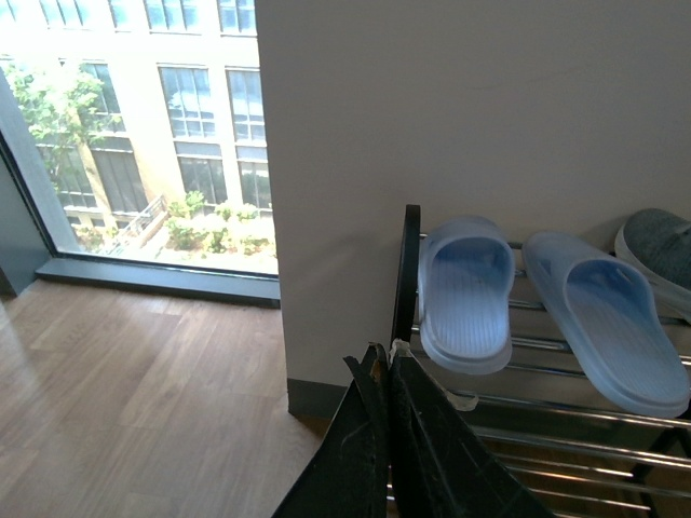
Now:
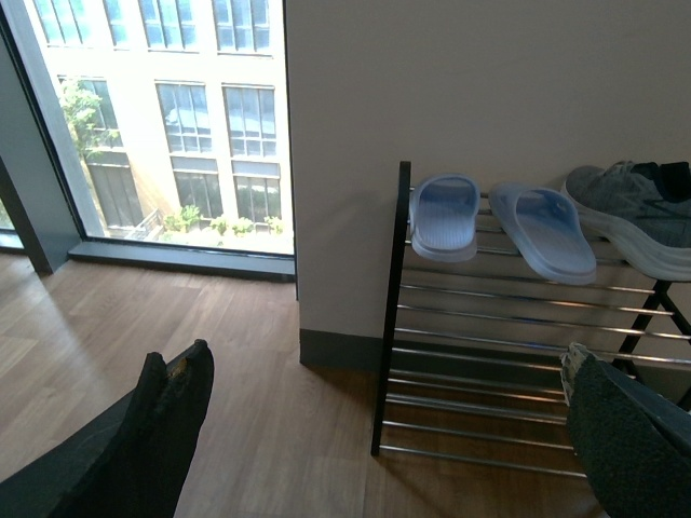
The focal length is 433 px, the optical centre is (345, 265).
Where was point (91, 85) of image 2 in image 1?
[92, 69]
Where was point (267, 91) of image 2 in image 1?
hidden
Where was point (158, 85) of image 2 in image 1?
[160, 68]
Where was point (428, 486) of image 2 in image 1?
hidden
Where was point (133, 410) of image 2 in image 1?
on the gripper
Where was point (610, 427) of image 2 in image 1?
on the gripper
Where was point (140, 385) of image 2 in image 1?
on the gripper
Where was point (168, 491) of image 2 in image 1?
on the gripper
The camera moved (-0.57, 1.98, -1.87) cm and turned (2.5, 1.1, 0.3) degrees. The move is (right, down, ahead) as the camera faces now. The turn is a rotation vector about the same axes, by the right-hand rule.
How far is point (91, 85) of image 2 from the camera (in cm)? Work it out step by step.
Same point in image 1: (92, 69)
Lens distortion: small
Without the rotation = (92, 69) rotated by (-2.5, -1.1, -0.3) degrees = (85, 91)
Disparity in x = 85 - 91 = -6 px, too small to triangulate
Depth ≈ 121.0 cm
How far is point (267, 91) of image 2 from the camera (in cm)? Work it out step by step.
Same point in image 1: hidden, so can't triangulate
Depth ≈ 113.4 cm
